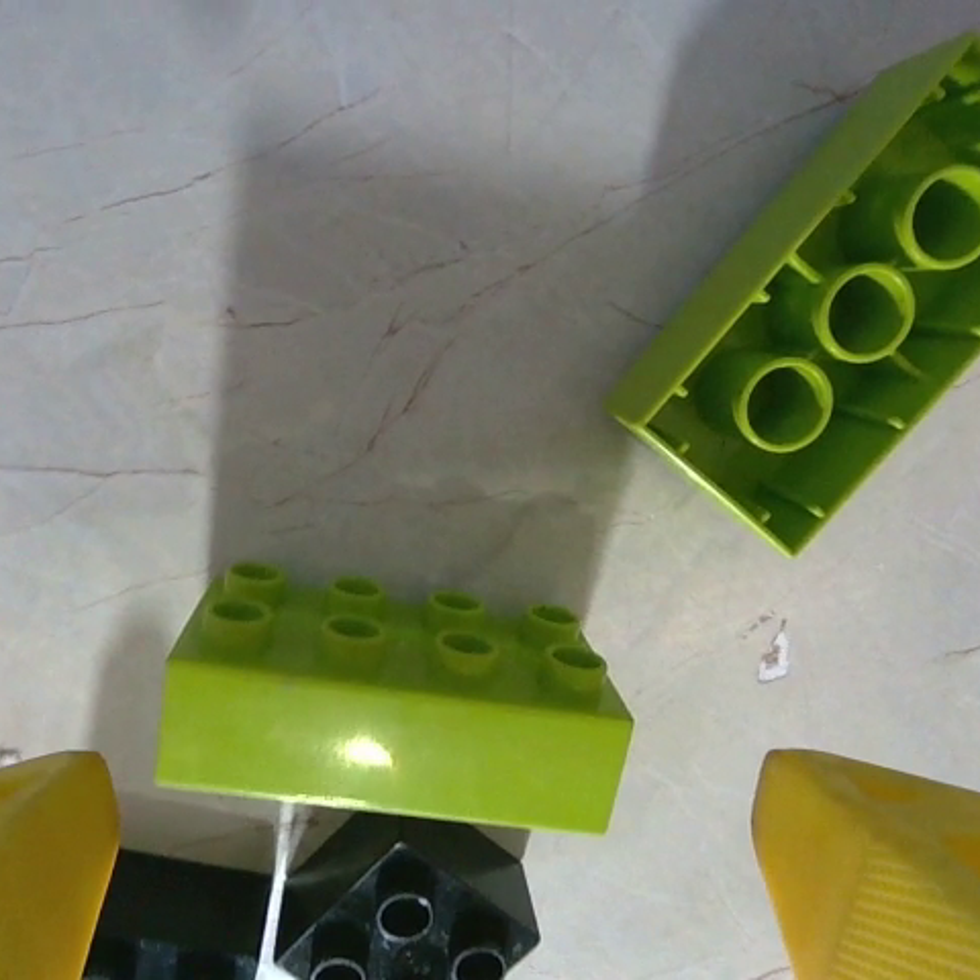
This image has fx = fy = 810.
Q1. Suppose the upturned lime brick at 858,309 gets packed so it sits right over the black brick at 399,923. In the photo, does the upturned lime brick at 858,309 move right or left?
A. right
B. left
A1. B

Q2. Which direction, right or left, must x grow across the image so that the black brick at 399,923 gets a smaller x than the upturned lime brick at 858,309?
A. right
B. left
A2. A

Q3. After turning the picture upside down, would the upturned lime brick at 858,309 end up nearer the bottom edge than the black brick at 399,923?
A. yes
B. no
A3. A

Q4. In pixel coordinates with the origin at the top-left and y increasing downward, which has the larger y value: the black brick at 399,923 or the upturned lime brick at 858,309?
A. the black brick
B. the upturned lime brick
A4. A

